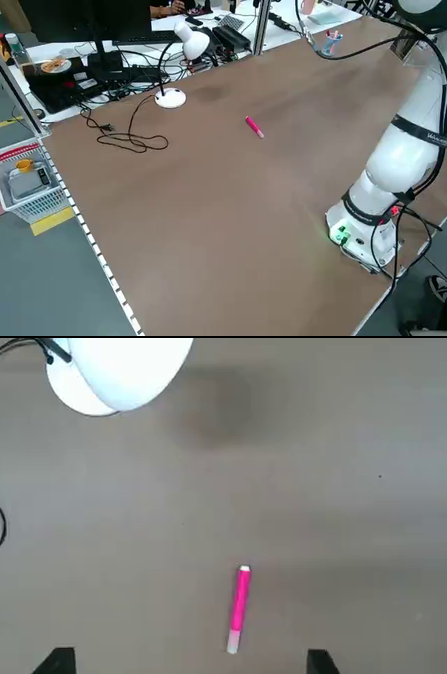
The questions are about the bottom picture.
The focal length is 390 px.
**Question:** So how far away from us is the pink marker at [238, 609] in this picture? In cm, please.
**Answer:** 57.3 cm from the camera.

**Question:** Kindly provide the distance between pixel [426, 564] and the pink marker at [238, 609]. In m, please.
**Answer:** Straight line: 0.293 m.

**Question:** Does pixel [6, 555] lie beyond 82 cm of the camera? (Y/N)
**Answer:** N

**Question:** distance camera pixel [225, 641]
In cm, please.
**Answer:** Approximately 58.3 cm.

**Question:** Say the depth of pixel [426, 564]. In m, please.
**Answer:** That's 0.593 m.

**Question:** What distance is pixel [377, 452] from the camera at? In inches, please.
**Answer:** Approximately 23.2 in.

